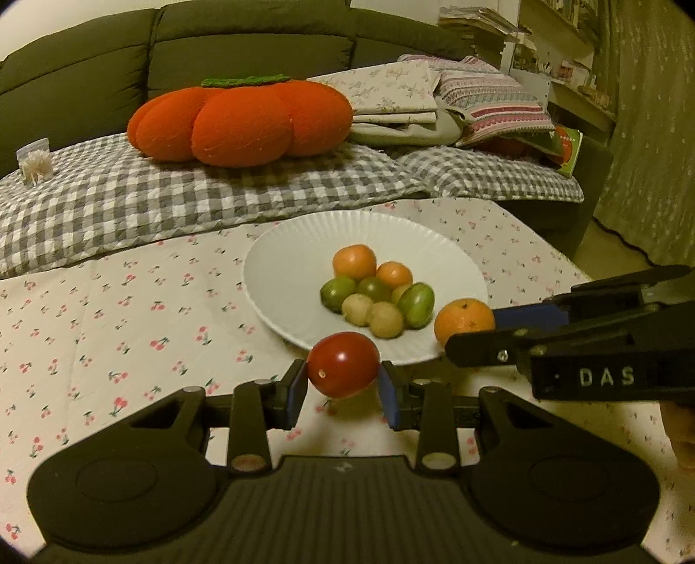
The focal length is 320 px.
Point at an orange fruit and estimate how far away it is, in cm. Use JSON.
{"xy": [355, 261], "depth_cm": 28.6}
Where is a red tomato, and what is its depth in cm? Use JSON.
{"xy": [343, 361], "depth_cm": 14.4}
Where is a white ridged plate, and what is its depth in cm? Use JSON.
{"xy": [288, 265], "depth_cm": 29.3}
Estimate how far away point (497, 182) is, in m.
0.557
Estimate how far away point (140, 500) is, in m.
0.042
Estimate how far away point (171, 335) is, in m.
0.242
